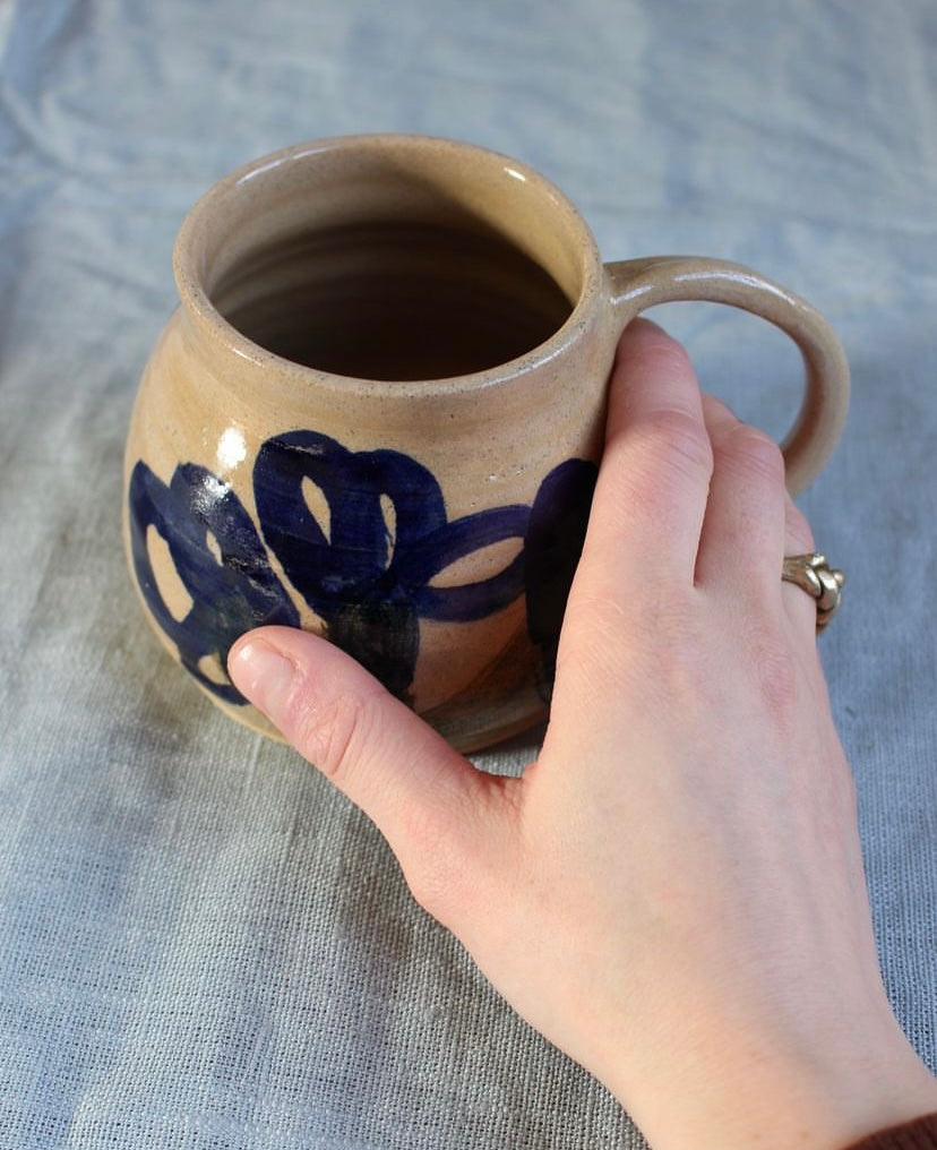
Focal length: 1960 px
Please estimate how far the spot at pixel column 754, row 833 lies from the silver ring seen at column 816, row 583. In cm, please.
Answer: 6.7 centimetres
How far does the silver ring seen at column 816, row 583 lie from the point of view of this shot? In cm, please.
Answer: 35.6 centimetres
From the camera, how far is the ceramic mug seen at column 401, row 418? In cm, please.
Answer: 31.9 centimetres
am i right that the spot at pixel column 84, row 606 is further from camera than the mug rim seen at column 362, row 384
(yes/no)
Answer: yes
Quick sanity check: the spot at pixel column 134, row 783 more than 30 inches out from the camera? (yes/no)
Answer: no
